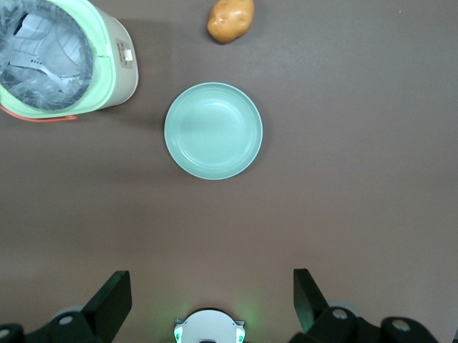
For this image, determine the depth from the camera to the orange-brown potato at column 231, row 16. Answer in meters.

~0.463 m.

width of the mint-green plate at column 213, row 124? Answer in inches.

~7.7 in.

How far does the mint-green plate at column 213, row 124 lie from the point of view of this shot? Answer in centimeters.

~56.6 cm.

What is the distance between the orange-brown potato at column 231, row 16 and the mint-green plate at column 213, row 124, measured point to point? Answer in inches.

~7.9 in.

